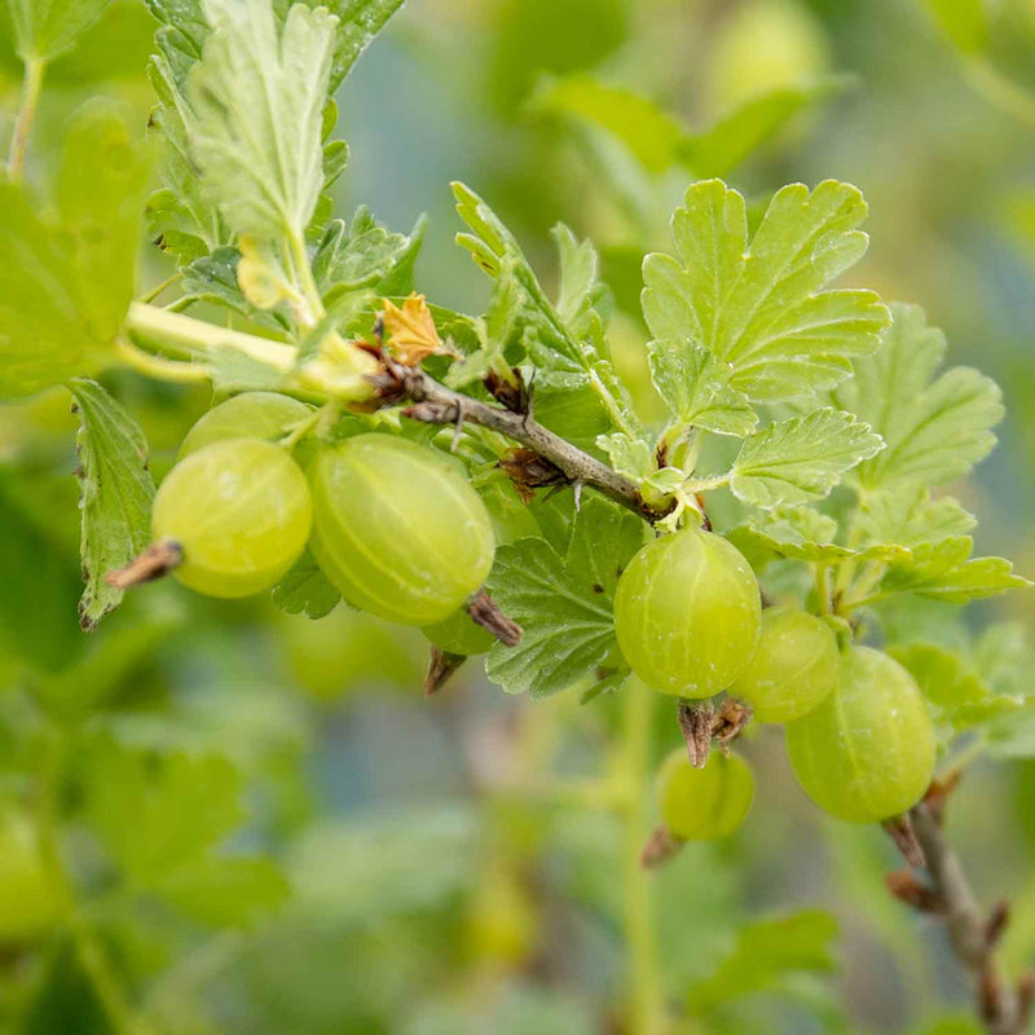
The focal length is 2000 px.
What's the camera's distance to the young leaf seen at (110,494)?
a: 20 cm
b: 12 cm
a: 20 cm
